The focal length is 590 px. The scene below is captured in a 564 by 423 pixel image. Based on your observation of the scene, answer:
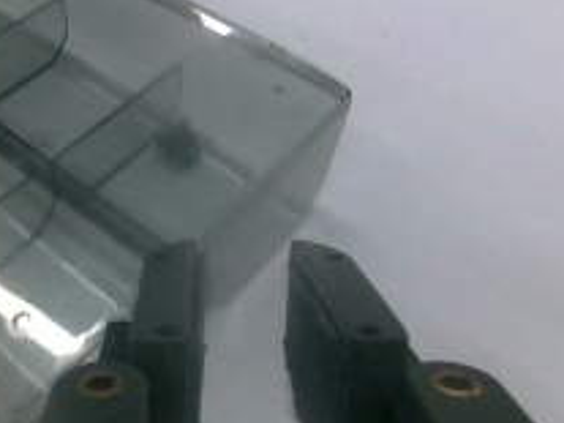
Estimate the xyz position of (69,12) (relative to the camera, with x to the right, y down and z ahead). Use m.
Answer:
(-0.082, -0.077, 0.224)

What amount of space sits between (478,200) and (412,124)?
0.039 meters

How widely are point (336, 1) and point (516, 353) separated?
0.171 meters

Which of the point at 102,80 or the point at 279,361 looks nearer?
the point at 279,361

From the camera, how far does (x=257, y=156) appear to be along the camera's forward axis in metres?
0.213

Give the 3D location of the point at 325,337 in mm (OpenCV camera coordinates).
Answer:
(6, 17, 80)

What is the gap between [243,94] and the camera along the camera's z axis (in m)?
0.202

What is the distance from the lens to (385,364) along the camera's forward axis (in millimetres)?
75

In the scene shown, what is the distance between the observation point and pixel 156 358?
73mm

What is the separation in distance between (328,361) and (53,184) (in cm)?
14.3

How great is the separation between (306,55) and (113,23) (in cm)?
8.1

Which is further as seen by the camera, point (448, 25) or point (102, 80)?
point (448, 25)

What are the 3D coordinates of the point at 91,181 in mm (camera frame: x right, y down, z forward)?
(-65, -10, 196)

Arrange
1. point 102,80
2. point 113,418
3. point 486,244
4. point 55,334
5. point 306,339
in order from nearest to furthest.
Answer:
point 113,418 < point 306,339 < point 55,334 < point 486,244 < point 102,80

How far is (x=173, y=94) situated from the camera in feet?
0.682

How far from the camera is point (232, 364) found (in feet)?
0.546

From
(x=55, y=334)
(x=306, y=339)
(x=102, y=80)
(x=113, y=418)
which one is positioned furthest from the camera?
(x=102, y=80)

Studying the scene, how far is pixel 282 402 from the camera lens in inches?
6.38

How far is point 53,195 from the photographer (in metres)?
0.191

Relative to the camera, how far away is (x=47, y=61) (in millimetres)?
229

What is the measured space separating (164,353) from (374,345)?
26 mm

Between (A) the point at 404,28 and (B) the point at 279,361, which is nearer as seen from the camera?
(B) the point at 279,361
